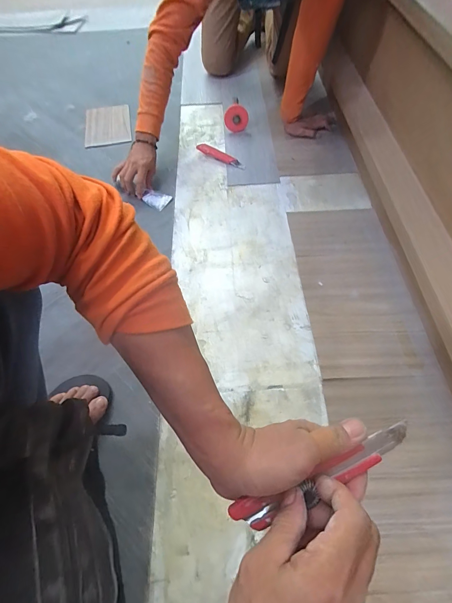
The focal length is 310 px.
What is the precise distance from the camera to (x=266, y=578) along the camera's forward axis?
195 mm

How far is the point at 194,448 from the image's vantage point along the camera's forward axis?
0.819 feet

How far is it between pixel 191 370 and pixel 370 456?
6.76 inches

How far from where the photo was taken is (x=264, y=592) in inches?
7.42

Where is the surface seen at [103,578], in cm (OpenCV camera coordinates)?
(-8.5, 19.3, 21.4)

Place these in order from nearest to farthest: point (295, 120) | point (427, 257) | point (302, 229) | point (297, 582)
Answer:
point (297, 582) < point (427, 257) < point (302, 229) < point (295, 120)

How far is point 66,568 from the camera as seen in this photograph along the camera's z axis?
194 millimetres

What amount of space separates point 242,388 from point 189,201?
1.840ft

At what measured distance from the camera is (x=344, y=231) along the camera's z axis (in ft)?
2.580

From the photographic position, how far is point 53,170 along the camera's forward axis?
0.223 m

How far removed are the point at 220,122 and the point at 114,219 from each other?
1.012 metres

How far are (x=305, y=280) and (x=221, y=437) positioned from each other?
1.725 feet

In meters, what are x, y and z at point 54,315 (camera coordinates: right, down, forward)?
(-0.380, 0.031, 0.682)

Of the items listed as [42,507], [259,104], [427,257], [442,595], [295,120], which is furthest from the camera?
[259,104]

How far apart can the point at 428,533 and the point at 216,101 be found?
1347mm

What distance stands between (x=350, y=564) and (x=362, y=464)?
0.290 ft

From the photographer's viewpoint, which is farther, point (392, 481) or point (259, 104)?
point (259, 104)

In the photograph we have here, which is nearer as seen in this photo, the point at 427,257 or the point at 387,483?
the point at 387,483

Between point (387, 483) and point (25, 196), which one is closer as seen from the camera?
point (25, 196)

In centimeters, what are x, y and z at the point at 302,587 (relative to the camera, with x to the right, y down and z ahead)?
(4.5, 16.9, 18.2)

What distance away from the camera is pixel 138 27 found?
1.611 meters

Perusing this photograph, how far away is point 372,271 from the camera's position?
718mm

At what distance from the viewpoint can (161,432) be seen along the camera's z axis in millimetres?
558
